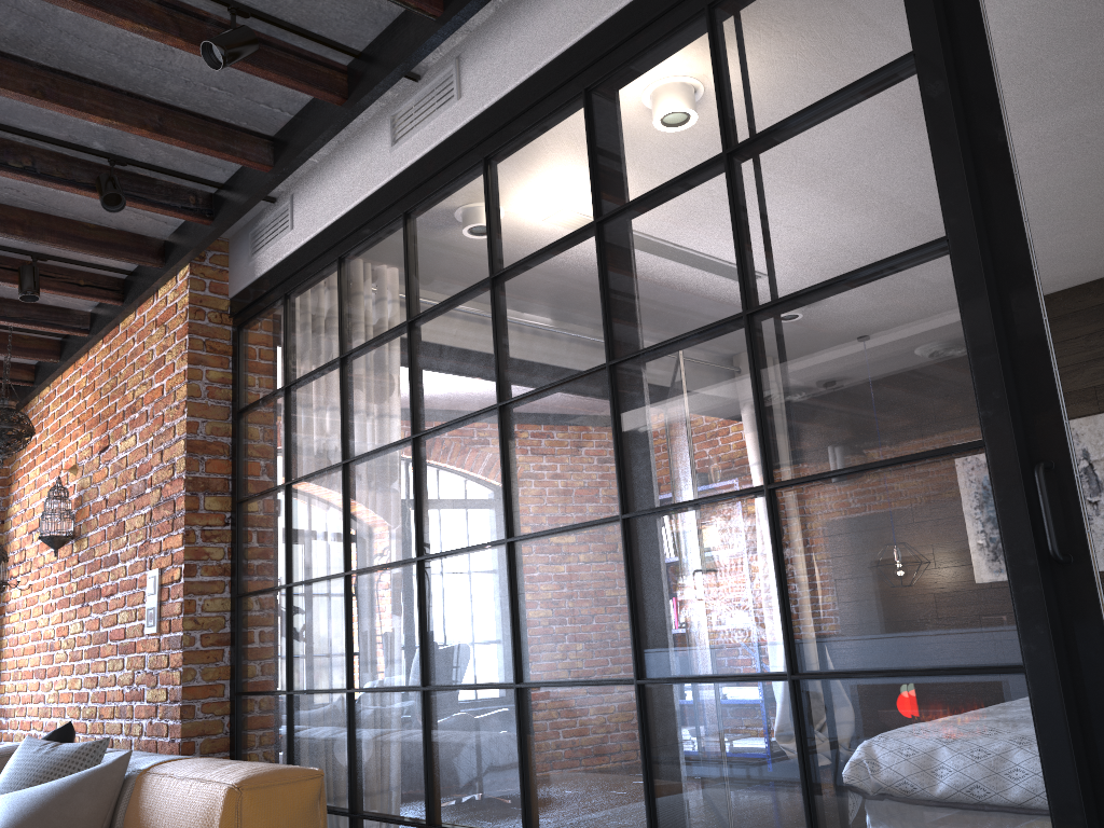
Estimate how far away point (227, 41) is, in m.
2.615
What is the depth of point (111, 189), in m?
3.354
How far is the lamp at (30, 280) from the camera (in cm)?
413.9
